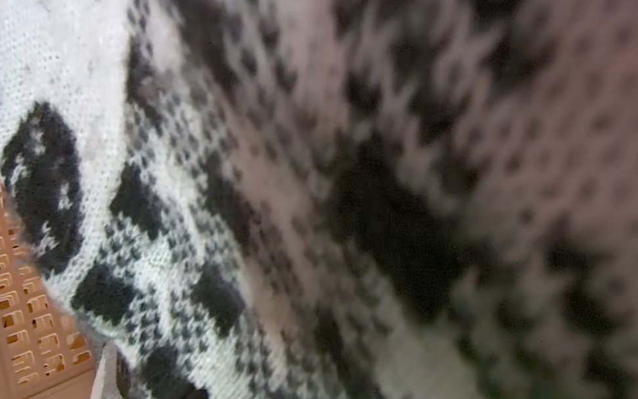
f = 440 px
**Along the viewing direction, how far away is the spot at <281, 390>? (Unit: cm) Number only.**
12.5

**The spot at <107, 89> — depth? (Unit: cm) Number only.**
14.5

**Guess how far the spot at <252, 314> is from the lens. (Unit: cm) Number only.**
12.8

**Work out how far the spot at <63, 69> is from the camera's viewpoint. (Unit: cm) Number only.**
16.0

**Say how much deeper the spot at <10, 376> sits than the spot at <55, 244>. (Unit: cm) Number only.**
26.9

